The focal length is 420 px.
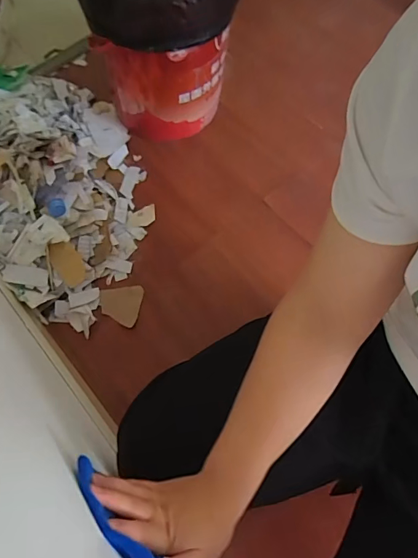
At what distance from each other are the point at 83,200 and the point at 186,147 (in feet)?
0.936

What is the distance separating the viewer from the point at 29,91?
0.953 metres

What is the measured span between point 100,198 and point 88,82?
0.431 metres

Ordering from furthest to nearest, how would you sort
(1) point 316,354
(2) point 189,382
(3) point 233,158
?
(3) point 233,158 → (2) point 189,382 → (1) point 316,354

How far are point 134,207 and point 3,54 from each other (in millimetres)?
633

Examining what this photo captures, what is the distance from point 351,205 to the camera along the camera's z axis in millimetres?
316

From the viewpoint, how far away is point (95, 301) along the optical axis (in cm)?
84.5

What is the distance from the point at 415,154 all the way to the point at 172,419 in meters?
0.451

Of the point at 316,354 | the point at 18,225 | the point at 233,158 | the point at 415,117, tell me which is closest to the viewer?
the point at 415,117

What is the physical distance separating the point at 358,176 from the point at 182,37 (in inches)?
22.53

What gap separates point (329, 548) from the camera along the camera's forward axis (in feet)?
2.059

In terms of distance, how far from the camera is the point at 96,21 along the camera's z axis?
0.670 meters

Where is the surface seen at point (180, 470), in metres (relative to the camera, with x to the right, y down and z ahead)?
(-0.038, 0.245, 0.560)

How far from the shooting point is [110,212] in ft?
2.953

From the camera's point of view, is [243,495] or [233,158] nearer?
[243,495]

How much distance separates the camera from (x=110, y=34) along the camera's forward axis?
695mm

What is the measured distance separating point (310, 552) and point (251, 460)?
0.274m

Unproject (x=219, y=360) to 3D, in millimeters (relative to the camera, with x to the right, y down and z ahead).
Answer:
(13, 111, 597)

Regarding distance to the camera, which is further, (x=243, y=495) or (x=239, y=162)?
(x=239, y=162)

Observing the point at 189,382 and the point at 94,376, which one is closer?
the point at 189,382

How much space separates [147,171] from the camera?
96.5cm

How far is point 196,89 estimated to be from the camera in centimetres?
87.5

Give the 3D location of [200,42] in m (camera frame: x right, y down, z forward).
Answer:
(-0.015, -0.439, 0.756)
